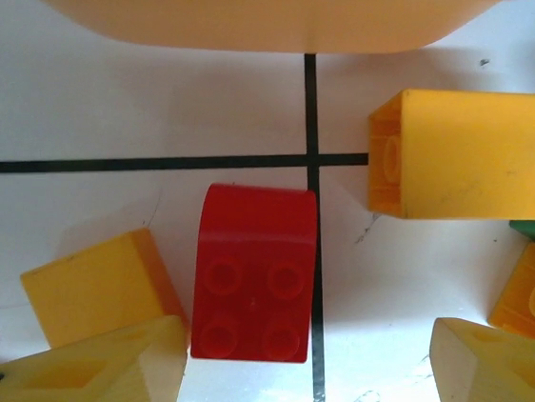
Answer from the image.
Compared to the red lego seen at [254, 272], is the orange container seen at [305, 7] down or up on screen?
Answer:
Up
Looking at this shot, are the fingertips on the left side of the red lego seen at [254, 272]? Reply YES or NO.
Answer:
NO
